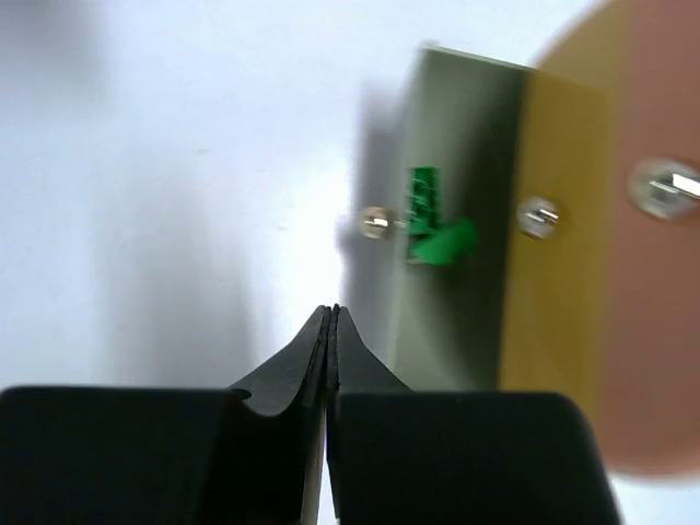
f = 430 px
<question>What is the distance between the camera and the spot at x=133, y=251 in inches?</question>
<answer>12.4</answer>
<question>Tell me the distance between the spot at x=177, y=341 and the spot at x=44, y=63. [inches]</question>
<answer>9.0</answer>
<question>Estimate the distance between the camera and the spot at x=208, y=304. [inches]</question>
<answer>12.7</answer>
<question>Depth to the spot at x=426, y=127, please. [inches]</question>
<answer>11.8</answer>
